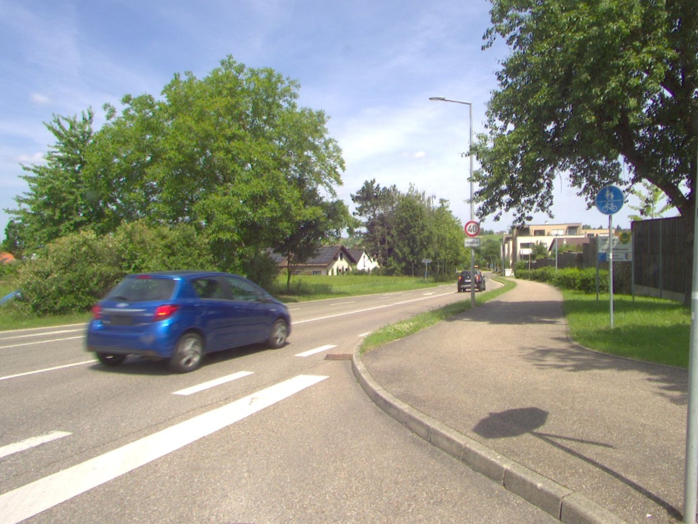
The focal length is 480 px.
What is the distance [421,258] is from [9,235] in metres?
50.1

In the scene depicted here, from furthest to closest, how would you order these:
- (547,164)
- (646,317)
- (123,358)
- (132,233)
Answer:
(132,233) → (547,164) → (646,317) → (123,358)

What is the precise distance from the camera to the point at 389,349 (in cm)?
846

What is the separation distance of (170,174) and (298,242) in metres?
8.22

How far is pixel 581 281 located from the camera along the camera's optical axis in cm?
2468

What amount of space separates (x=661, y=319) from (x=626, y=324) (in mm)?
1211

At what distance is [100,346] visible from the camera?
6807mm

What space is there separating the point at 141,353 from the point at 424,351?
434 cm

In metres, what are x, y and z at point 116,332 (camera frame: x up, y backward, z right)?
(-0.93, -6.91, -3.17)

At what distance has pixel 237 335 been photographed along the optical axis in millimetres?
8519

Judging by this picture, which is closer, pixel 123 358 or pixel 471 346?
pixel 123 358

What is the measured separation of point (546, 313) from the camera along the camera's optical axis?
1476 cm

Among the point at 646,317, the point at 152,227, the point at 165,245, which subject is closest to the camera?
the point at 646,317

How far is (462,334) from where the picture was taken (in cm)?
1042

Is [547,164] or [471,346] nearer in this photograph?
[471,346]

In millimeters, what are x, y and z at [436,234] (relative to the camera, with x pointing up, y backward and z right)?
(3998, -71531, 13223)

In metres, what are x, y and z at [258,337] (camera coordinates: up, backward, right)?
(-1.35, -9.10, -1.67)

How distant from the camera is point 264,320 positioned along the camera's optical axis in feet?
30.3

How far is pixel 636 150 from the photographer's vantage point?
12.8m

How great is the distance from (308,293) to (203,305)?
22986mm

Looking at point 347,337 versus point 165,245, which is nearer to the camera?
point 347,337

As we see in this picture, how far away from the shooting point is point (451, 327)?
1179 centimetres

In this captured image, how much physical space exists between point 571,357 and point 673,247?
16633 millimetres
